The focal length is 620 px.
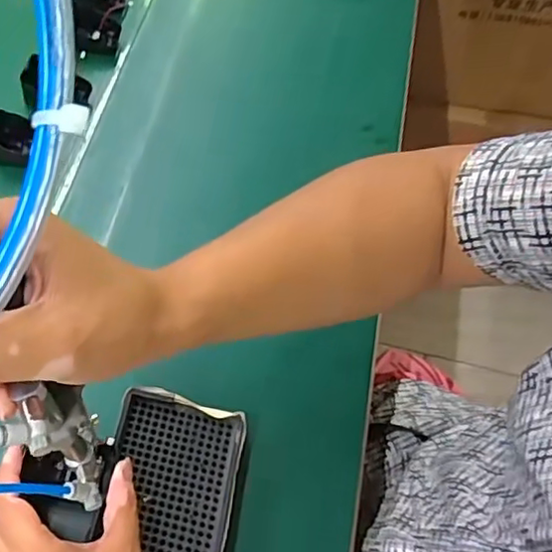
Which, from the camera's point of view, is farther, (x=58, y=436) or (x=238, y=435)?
(x=238, y=435)

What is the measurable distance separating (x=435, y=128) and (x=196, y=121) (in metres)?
0.660

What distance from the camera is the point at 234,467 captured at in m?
0.452

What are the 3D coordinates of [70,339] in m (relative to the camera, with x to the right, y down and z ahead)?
(-0.078, 0.024, 0.224)

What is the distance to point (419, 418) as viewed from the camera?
605mm

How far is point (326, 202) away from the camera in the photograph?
377mm

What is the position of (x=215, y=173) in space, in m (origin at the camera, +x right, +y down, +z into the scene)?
(-0.068, -0.110, 0.666)

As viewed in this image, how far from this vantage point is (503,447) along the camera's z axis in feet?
1.499

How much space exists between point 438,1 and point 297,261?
784 millimetres

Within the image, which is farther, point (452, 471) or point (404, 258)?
point (452, 471)

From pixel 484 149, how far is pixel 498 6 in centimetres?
69.2

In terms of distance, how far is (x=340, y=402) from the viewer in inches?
19.51

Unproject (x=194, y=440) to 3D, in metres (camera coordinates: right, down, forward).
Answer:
(-0.063, 0.123, 0.457)

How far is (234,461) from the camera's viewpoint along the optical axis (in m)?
0.453

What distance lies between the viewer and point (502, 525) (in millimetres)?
381

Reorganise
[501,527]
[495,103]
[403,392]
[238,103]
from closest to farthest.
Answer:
[501,527]
[403,392]
[238,103]
[495,103]

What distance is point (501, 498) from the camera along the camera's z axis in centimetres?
40.4

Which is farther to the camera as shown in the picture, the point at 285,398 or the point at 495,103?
the point at 495,103

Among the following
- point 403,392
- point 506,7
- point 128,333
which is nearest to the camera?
point 128,333

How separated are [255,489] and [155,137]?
0.359 m

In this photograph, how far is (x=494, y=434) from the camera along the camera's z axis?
1.564ft

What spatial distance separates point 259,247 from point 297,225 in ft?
0.104

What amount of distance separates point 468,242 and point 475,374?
0.336 metres
